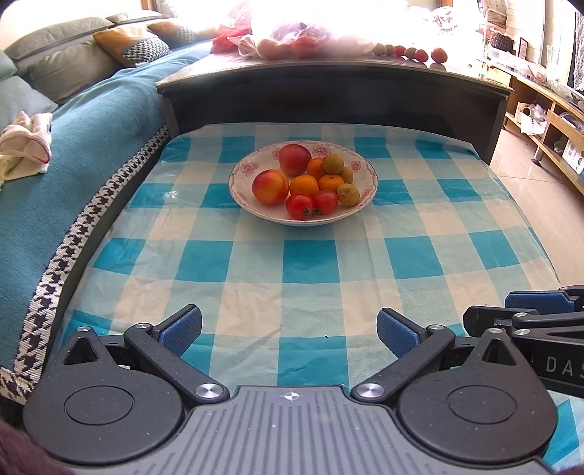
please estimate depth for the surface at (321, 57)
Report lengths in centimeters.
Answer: 35.7 centimetres.
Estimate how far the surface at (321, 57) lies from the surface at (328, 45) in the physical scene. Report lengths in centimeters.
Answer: 2.4 centimetres.
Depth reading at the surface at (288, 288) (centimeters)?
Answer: 26.2 centimetres.
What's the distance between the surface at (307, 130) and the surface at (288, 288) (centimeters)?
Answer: 29.6 centimetres.
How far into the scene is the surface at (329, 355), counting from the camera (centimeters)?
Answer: 21.2 centimetres.
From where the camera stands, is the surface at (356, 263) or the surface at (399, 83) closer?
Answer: The surface at (356, 263).
